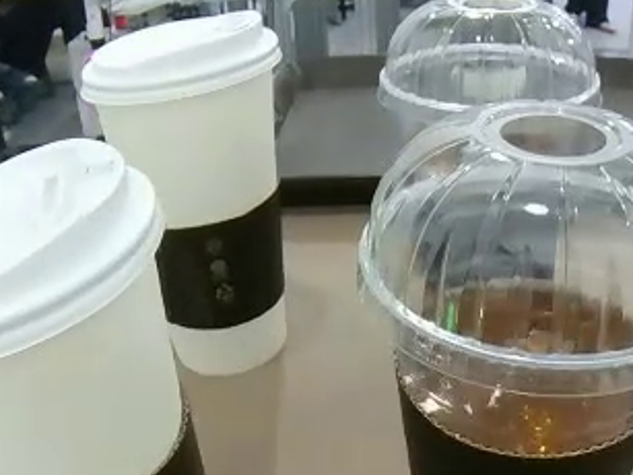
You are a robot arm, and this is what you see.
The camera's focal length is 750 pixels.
Operator: Which has the larger distance to the camera, pixel (258, 428) or the iced cup at (537, 381)? Use a full sentence.
Robot: Of pixel (258, 428) and the iced cup at (537, 381), the one sitting further away is pixel (258, 428).
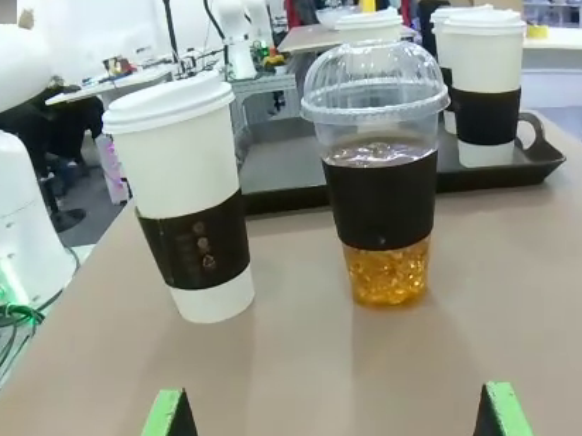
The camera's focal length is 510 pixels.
Operator: Which has the larger distance to the camera, the white cup at (188, 198) or pixel (252, 129)? Use a full sentence.
Robot: Of the white cup at (188, 198) and pixel (252, 129), the one sitting further away is pixel (252, 129).
